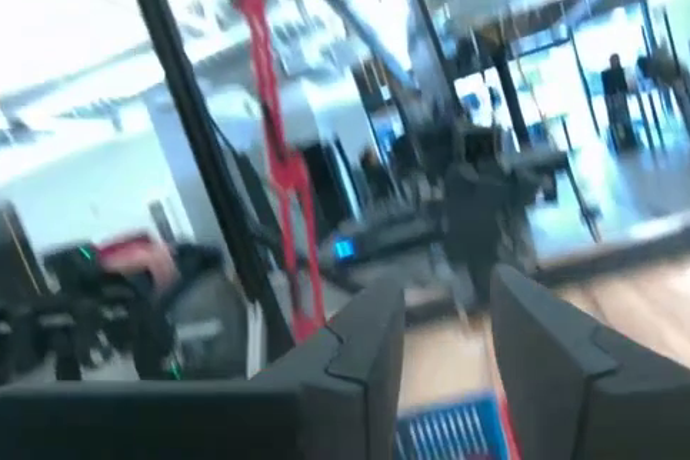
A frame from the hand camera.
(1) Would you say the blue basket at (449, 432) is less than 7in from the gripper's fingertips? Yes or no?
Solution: No
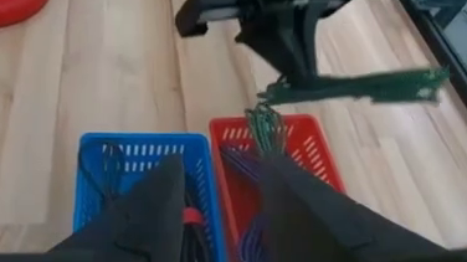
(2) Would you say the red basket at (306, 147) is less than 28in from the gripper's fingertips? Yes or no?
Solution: Yes
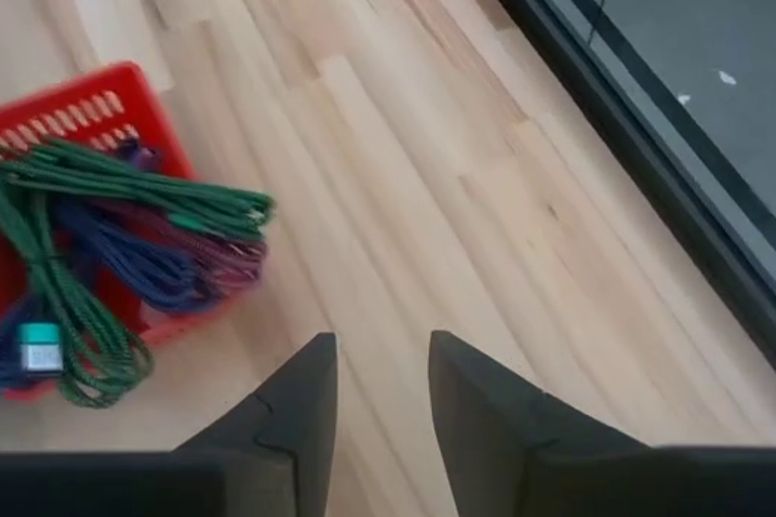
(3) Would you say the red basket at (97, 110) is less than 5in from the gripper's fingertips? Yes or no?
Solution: No
